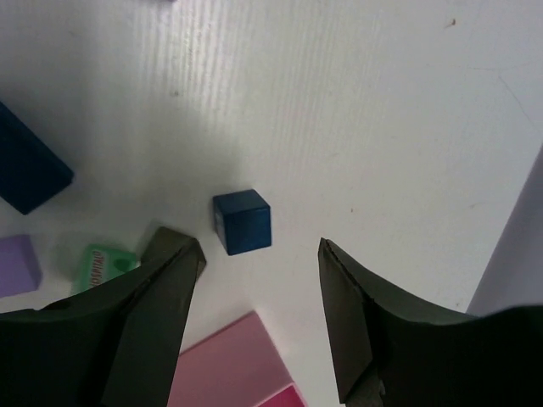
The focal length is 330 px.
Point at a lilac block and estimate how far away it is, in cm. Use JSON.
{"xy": [19, 266], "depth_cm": 17.5}
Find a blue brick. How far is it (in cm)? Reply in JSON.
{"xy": [242, 214], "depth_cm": 19.7}
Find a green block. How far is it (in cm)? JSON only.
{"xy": [104, 263], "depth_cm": 18.7}
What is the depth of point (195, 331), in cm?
25.6
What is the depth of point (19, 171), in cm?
15.9
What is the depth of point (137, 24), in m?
0.164
